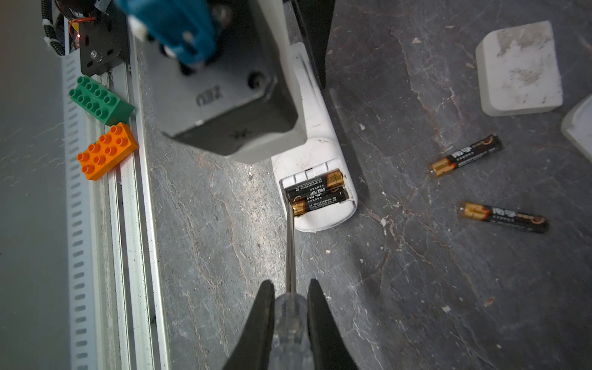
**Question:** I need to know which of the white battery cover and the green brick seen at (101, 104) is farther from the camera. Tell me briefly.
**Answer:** The green brick is more distant.

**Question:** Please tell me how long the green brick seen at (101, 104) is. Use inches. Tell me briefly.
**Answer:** close to 2.7 inches

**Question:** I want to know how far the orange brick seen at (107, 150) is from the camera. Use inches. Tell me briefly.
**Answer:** Maybe 9.0 inches.

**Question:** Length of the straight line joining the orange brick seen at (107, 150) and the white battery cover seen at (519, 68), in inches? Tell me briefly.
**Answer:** ~14.4 inches

